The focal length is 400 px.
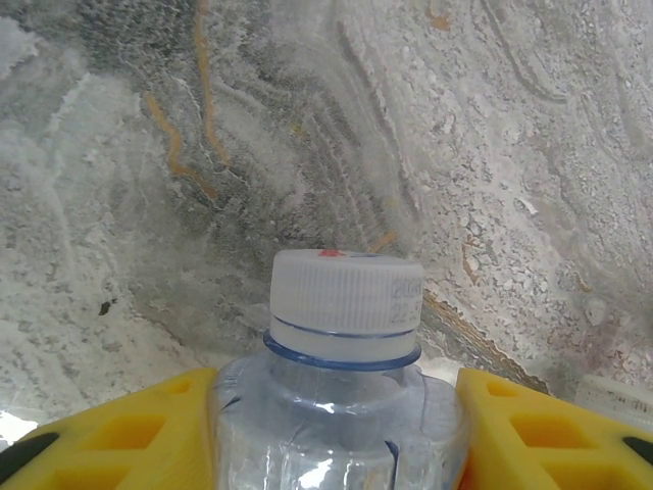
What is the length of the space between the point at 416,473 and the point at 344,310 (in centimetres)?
3.0

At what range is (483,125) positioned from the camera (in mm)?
127

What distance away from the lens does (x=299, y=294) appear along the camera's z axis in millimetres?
75

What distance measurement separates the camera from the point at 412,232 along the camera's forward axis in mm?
122

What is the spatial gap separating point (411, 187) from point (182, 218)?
0.066 meters

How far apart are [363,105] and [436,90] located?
2.5 cm

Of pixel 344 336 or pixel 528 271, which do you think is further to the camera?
pixel 528 271

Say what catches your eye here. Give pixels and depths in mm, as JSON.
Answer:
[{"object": "white-capped bottle", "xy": [346, 300], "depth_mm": 74}]

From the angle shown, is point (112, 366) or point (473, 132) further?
point (473, 132)

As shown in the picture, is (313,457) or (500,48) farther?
(500,48)

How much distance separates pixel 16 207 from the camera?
0.089 m

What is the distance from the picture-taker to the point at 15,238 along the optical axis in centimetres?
8.9

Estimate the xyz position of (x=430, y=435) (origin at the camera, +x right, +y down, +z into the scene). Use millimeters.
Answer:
(17, 33, 70)

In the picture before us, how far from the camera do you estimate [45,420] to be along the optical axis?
9.5 cm

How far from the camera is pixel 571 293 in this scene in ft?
0.480

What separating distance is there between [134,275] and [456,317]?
9.6cm

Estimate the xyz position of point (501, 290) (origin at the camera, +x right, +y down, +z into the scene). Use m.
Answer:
(0.058, 0.015, 0.135)

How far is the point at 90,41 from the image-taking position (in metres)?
0.091
